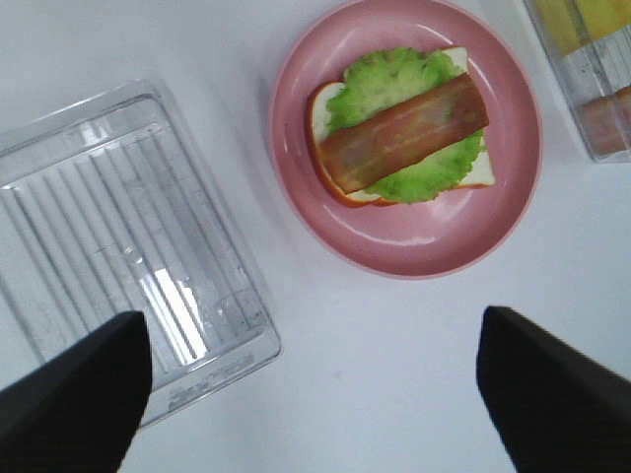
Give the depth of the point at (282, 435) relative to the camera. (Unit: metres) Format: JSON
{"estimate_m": 0.362}
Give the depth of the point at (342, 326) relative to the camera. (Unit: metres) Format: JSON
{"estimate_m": 0.372}
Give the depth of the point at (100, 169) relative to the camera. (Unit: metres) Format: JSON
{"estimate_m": 0.342}
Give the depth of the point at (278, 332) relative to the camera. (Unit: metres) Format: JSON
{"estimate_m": 0.363}
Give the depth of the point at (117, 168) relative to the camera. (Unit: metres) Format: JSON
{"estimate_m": 0.344}
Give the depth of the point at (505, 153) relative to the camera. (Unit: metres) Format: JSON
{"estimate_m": 0.384}
